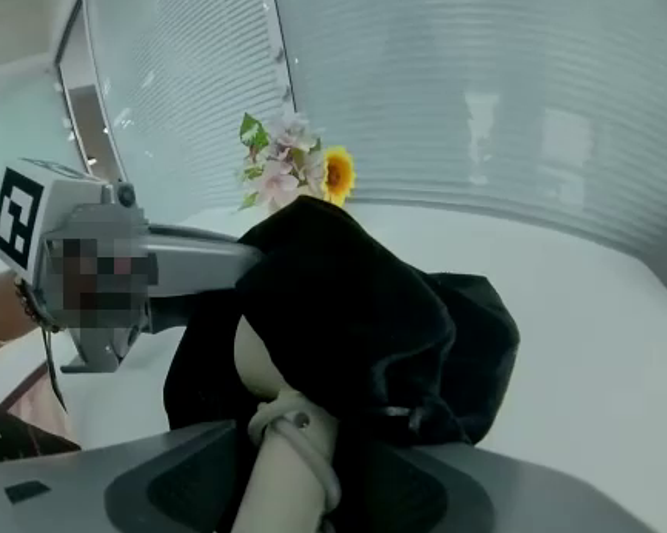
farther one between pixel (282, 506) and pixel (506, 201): pixel (506, 201)
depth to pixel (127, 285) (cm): 10.2
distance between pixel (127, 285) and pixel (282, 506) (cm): 13.5
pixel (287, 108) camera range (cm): 51.4
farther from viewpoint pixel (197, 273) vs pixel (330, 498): pixel (197, 273)
